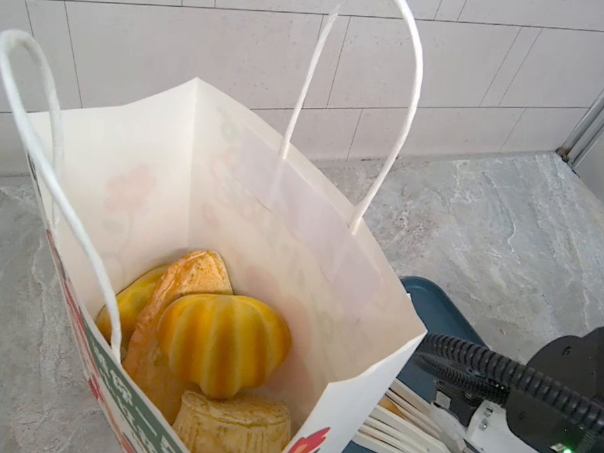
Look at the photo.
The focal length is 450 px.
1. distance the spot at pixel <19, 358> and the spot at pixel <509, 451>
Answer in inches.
16.6
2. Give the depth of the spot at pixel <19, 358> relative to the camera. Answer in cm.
40.3
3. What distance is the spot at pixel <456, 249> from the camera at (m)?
0.642
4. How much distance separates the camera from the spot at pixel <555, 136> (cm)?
88.2
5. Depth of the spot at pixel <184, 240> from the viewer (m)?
0.379
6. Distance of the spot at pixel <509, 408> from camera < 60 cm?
Yes.
